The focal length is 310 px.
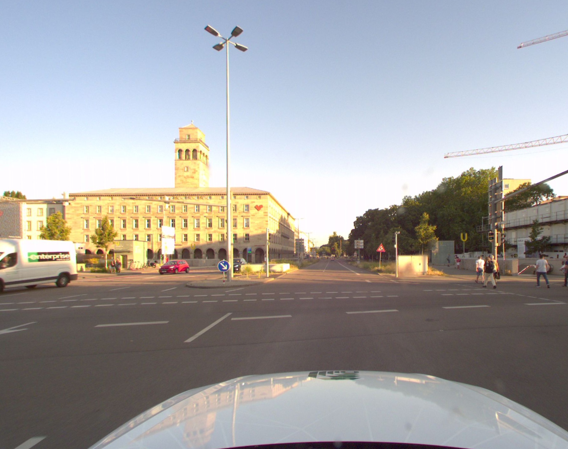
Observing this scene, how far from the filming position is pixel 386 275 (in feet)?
86.7

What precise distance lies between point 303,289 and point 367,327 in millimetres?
8985

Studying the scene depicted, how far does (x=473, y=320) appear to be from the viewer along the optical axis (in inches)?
260

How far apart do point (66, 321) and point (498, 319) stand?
36.6 ft

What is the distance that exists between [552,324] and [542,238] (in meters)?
43.5

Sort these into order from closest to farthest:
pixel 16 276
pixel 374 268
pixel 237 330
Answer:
pixel 237 330 < pixel 16 276 < pixel 374 268

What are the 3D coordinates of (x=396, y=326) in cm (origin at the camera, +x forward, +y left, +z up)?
(640, -251, -223)

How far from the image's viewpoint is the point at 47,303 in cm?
1329

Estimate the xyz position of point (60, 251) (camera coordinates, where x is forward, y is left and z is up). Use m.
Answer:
(19.95, 12.61, -1.69)

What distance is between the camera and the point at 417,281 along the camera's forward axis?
67.6 feet

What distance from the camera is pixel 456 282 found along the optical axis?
760 inches

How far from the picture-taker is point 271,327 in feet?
23.3

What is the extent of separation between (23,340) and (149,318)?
8.04 ft

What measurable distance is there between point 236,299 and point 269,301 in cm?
142

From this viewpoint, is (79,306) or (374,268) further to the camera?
(374,268)

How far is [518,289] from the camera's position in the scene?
1359 cm

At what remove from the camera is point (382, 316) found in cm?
773

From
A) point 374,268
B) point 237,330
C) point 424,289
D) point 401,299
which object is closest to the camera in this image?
point 237,330

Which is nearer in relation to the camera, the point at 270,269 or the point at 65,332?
the point at 65,332

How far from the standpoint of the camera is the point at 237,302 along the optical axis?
11.3 metres

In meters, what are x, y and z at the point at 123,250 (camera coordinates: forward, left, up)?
(47.71, 22.08, -3.83)

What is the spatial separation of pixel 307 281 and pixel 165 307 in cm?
1118

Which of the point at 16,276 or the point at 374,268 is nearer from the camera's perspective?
the point at 16,276
